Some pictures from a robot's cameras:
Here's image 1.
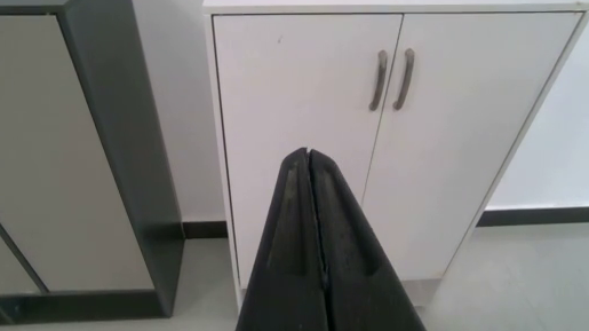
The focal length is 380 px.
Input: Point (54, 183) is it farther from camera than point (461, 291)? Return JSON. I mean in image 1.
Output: {"estimate": false}
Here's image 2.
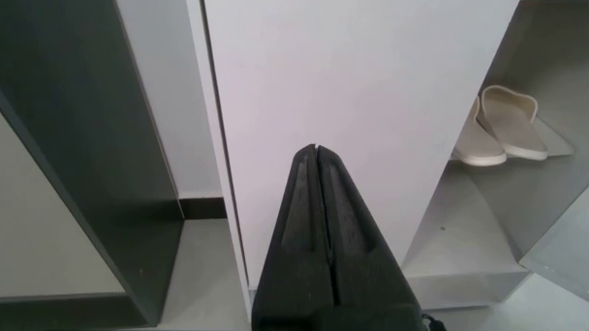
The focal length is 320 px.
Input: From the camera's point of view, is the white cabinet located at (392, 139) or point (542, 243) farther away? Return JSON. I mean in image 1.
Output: {"estimate": "point (542, 243)"}
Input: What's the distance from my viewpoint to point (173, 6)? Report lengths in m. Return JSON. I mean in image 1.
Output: {"estimate_m": 0.682}
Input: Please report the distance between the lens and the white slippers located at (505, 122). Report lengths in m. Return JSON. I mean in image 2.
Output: {"estimate_m": 0.458}
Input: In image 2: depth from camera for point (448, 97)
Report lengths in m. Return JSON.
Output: {"estimate_m": 0.290}
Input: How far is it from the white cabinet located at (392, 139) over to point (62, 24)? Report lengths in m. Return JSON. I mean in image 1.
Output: {"estimate_m": 0.473}
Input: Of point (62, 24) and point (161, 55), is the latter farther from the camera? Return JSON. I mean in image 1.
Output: {"estimate": true}
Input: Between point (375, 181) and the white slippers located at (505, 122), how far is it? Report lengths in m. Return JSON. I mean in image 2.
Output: {"estimate_m": 0.252}
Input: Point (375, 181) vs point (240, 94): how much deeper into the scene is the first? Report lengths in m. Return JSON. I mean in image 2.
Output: {"estimate_m": 0.086}
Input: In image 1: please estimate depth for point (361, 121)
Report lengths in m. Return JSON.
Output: {"estimate_m": 0.563}
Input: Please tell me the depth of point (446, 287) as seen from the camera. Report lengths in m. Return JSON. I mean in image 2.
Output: {"estimate_m": 0.550}
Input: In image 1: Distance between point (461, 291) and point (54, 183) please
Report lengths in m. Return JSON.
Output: {"estimate_m": 0.960}
